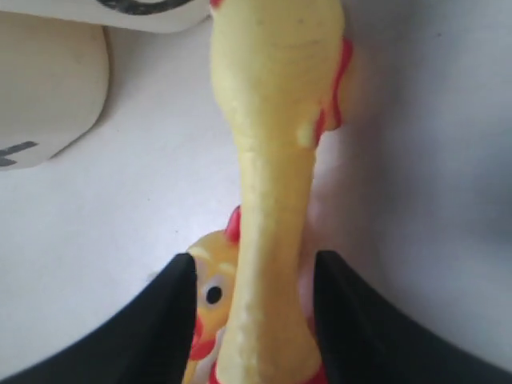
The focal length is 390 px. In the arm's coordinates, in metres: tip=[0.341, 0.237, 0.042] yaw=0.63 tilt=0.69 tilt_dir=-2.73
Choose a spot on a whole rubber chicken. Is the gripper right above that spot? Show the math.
Whole rubber chicken: at (280, 55)
Spot straight below the gripper: (288, 260)
Error right in the picture ≈ -0.005 m
Error up in the picture ≈ 0.067 m
Picture right, in the arm's axes = (cos(yaw), sin(yaw)) = (cos(0.63), sin(0.63)) = (0.808, 0.589)
Picture up, in the arm's axes = (-sin(yaw), cos(yaw)) = (-0.589, 0.808)
Move = error right × picture right + error up × picture up = -0.005 × (0.808, 0.589) + 0.067 × (-0.589, 0.808) = (-0.044, 0.051) m
New position = tip + move = (0.341, 0.237) + (-0.044, 0.051) = (0.297, 0.288) m
Length of the move = √((-0.044)² + 0.051²) = 0.067 m
Lined up (within 0.02 m)? 0.067 ≥ 0.02, so no
